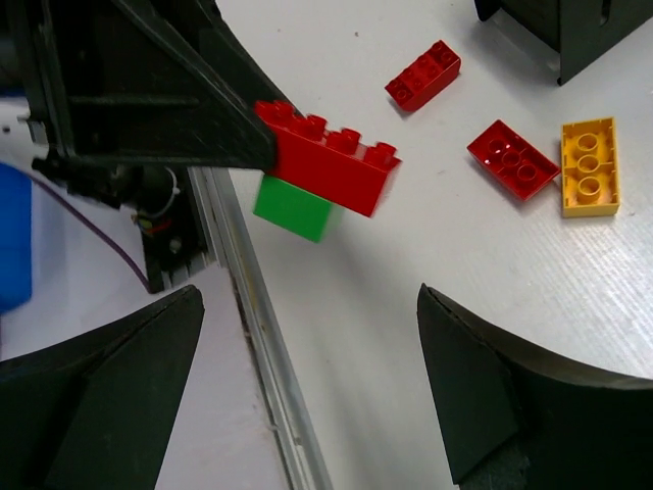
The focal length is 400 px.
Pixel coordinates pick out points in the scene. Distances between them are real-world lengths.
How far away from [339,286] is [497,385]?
28.7 centimetres

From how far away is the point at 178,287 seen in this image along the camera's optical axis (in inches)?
18.68

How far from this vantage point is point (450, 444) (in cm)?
11.3

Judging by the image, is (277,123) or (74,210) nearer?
(277,123)

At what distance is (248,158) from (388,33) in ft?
1.097

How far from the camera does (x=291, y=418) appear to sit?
38.4cm

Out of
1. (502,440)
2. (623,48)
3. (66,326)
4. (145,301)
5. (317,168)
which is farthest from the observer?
(66,326)

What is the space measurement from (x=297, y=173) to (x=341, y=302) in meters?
0.224

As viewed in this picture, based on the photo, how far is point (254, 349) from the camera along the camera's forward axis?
417mm

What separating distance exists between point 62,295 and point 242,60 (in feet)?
1.909

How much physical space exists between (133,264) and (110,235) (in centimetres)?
8.9

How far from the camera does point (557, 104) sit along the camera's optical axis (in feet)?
1.014

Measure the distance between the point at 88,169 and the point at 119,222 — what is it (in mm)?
189

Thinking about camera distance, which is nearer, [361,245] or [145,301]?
[361,245]

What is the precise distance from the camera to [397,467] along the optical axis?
30.5cm

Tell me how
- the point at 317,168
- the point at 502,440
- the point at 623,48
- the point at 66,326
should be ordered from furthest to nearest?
the point at 66,326, the point at 623,48, the point at 317,168, the point at 502,440

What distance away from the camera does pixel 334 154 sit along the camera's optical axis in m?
0.148

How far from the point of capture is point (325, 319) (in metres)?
0.367

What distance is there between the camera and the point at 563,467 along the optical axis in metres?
0.064

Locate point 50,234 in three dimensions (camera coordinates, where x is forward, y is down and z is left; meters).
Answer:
(0.669, -0.028, 0.467)

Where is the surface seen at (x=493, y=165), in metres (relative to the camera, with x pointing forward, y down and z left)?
(0.307, -0.066, -0.128)

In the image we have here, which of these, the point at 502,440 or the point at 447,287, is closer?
the point at 502,440

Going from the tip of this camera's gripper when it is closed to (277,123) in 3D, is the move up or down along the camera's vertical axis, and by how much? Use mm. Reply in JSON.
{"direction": "up", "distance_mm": 66}

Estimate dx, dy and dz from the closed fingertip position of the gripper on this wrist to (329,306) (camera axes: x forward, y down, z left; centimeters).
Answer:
(21.9, 3.5, -0.8)

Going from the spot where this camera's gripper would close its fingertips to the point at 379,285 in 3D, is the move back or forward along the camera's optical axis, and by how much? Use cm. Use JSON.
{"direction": "forward", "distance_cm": 19.9}

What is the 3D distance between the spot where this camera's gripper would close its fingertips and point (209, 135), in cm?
7.2

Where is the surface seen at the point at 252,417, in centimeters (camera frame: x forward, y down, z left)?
(37.5, 15.6, 7.0)
